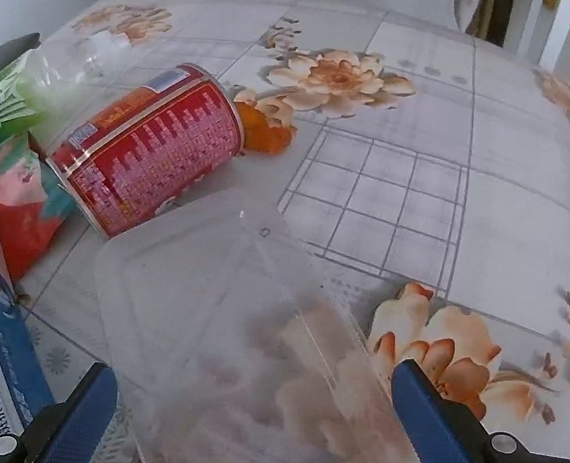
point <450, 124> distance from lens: 9.4 in.
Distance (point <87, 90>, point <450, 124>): 12.2 in.
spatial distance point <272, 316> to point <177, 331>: 1.8 in.
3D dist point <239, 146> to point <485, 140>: 6.7 in.
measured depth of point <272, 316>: 6.6 in.
